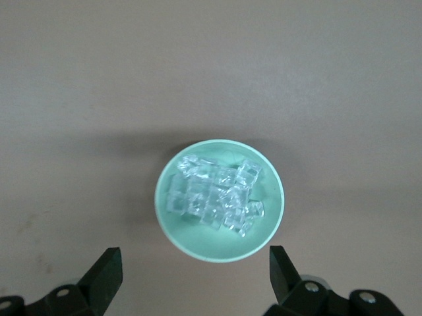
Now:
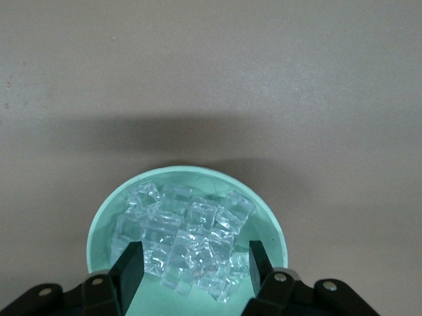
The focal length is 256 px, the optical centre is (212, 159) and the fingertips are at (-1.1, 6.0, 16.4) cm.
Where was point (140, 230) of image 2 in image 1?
[187, 186]
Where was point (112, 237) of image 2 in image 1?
[169, 190]
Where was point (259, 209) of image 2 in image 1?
[265, 170]
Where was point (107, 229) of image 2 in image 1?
[166, 185]
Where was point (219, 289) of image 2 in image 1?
[239, 224]
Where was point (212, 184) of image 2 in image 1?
[233, 157]
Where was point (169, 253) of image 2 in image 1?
[206, 200]
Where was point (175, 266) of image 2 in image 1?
[210, 209]
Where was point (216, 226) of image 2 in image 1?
[237, 183]
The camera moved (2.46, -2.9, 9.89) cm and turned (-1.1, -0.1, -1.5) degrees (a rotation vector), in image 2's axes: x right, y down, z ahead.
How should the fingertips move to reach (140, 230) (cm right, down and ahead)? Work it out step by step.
Same point in image 1: (187, 186)
Lens distortion: small
Without the rotation = (187, 186) rotated by (1.1, 0.1, 1.5) degrees = (187, 180)
Shift in y = 180 − 230 = -50 px
Pixels from centre = 180 − 159 = 21 px
Depth = (focal length × move down − pixels from centre × move ahead) ÷ shift = (256 × (-2.9) − 21 × 9.89) ÷ (-50) = (-742.4 − 207.69) ÷ (-50) = -950.09 ÷ (-50) = 19.0 cm
Right of the camera = (x − centre x) × depth ÷ focal length = (140 − 212) × 19.0 ÷ 256 = -5.3 cm
Down from the camera = (y − centre y) × depth ÷ focal length = (230 − 159) × 19.0 ÷ 256 = 5.3 cm
Offset = (right, down, depth) − fingertips = (-5.3, 5.3, 19.0) − (-1.1, 6.0, 16.4) = (-4.2, -0.7, 2.6) cm
Would the fingertips close on that exact spot? no
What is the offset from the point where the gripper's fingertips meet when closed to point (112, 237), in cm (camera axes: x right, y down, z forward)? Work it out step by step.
Same point in image 1: (169, 190)
Lens distortion: small
Without the rotation = (169, 190) rotated by (1.1, 0.1, 1.5) degrees = (169, 184)
Shift in x = 169 − 112 = 57 px
Pixels from centre = 169 − 212 = -43 px
Depth = (focal length × move right − pixels from centre × move ahead) ÷ shift = (256 × 2.46 − (-43) × 9.89) ÷ 57 = (629.76 − (-425.27)) ÷ 57 = 1055.03 ÷ 57 = 18.5 cm
Right of the camera = (x − centre x) × depth ÷ focal length = (112 − 212) × 18.5 ÷ 256 = -7.2 cm
Down from the camera = (y − centre y) × depth ÷ focal length = (237 − 159) × 18.5 ÷ 256 = 5.6 cm
Offset = (right, down, depth) − fingertips = (-7.2, 5.6, 18.5) − (-1.1, 6.0, 16.4) = (-6.1, -0.4, 2.1) cm
Would the fingertips close on that exact spot? no
